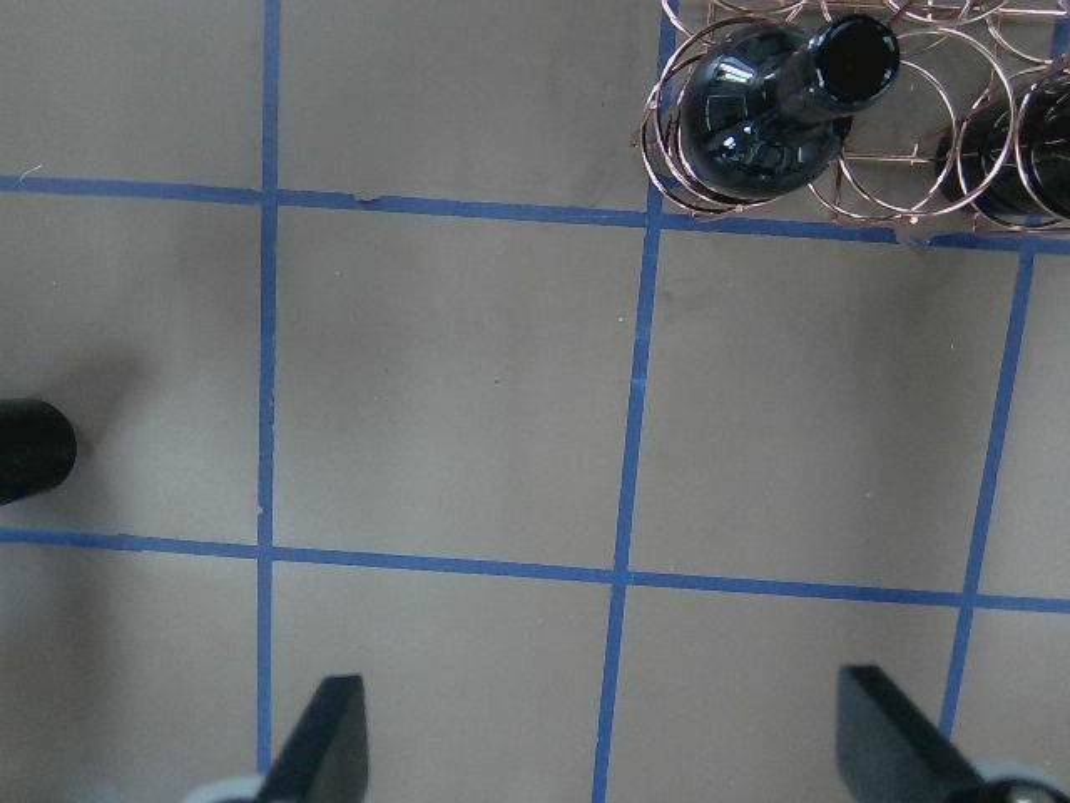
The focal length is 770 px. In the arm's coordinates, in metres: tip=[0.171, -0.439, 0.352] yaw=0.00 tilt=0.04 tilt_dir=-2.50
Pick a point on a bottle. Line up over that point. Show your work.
Bottle: pixel (771, 99)
Going straight down, the gripper lands at: (576, 426)
Gap right in the picture ≈ 0.070 m
Gap up in the picture ≈ 0.153 m
Picture right, in the arm's axes = (cos(yaw), sin(yaw)) = (cos(0.00), sin(0.00)) = (1.000, 0.000)
Picture up, in the arm's axes = (-sin(yaw), cos(yaw)) = (0.000, 1.000)
Move = gap right × picture right + gap up × picture up = 0.070 × (1.000, 0.000) + 0.153 × (0.000, 1.000) = (0.070, 0.153) m
Goal = tip + move = (0.171, -0.439) + (0.070, 0.153) = (0.241, -0.286) m
Length of the move = √(0.070² + 0.153²) = 0.168 m
Lined up already (within 0.02 m)? 0.168 ≥ 0.02, so no
